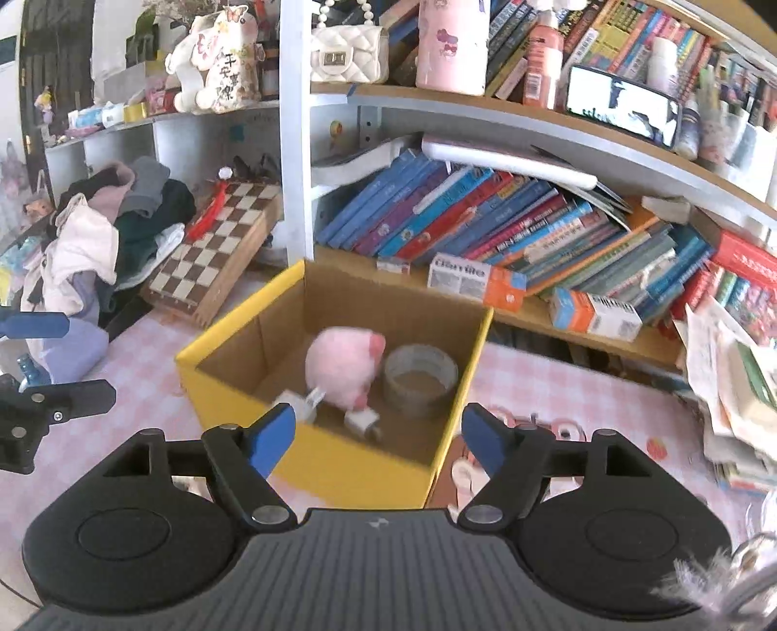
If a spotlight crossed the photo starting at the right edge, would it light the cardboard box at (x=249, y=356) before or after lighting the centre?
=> after
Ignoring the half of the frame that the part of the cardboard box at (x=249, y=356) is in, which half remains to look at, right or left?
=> right
